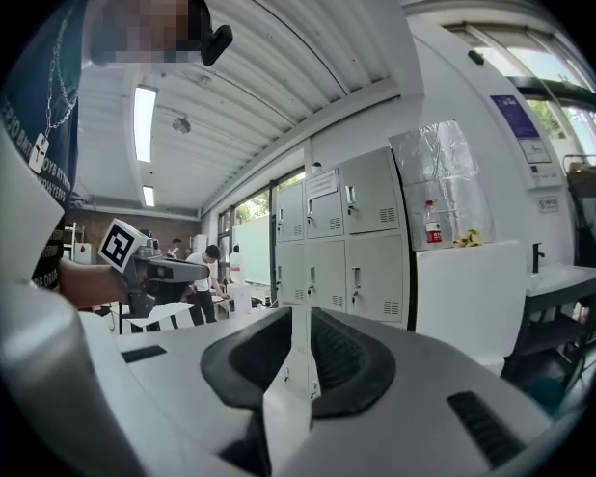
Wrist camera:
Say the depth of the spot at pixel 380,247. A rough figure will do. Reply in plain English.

The camera is 0.7 meters from the spot at pixel 380,247.

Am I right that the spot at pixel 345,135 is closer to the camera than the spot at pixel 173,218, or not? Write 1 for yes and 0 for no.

1

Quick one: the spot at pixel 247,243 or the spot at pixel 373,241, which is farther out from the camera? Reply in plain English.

The spot at pixel 247,243 is further.

